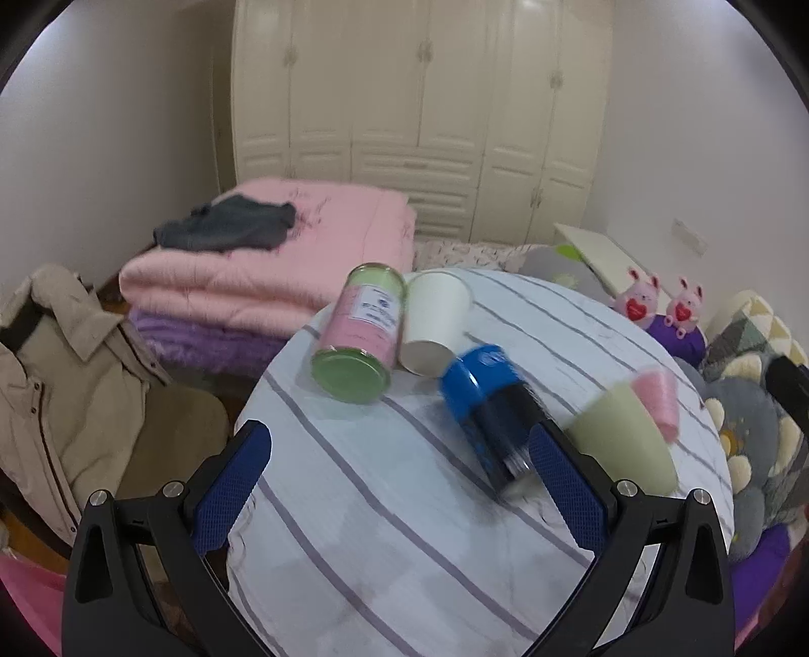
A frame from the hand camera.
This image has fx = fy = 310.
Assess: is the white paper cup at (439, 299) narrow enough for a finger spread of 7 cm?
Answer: yes
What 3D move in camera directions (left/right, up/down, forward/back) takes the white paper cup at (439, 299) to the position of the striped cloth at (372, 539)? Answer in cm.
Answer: left 5.5; down 16.4; back 11.4
